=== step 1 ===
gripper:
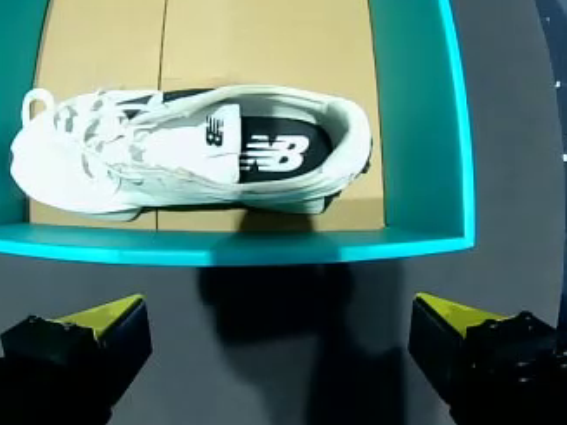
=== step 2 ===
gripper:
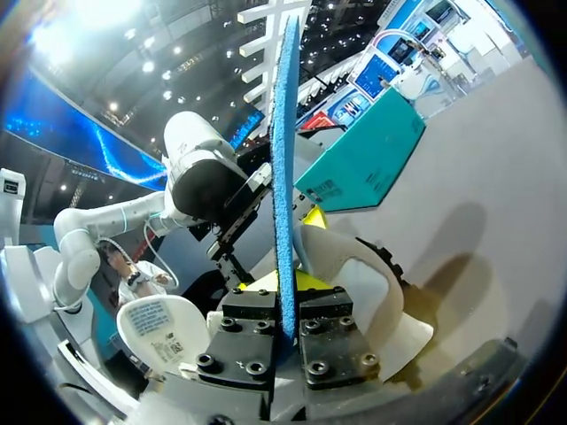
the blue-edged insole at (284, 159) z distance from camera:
0.072 metres.
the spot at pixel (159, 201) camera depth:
0.586 metres.
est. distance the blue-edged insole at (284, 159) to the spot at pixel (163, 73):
6.077 metres.
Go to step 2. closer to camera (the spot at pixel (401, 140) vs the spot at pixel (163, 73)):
The spot at pixel (401, 140).
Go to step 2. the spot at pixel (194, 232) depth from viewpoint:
2.423 metres.
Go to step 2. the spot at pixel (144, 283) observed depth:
1.066 metres.
